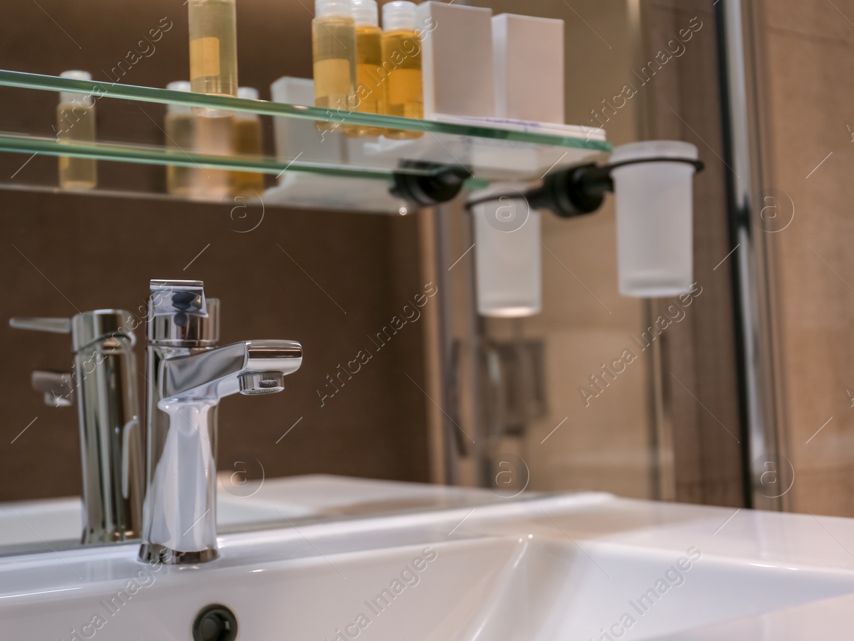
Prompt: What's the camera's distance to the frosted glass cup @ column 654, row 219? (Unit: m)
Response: 0.980 metres

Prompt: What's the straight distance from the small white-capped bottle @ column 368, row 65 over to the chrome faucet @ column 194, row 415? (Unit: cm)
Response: 26.5 centimetres

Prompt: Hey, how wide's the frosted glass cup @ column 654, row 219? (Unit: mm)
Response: 52 millimetres

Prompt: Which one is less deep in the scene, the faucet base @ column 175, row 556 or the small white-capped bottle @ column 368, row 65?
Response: The faucet base

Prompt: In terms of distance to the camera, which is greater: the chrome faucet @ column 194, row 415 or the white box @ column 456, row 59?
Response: The white box

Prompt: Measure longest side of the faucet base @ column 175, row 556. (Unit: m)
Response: 0.044 metres

